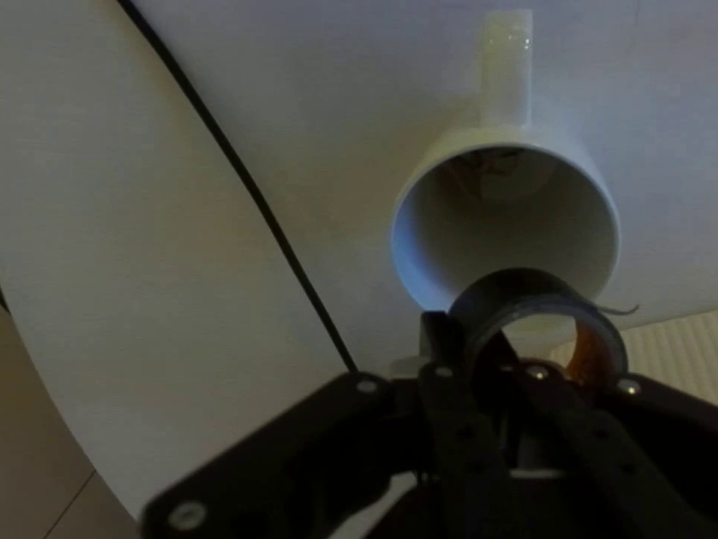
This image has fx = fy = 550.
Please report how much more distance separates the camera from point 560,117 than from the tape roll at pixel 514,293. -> 119 mm.
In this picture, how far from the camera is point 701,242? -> 286 mm.
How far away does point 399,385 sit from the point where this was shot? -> 131 mm.
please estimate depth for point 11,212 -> 408 mm.
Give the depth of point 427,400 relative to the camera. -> 114 mm.
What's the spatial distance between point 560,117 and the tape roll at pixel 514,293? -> 155 mm.
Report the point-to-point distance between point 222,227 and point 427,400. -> 278 mm.
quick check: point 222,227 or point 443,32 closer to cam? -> Point 443,32.
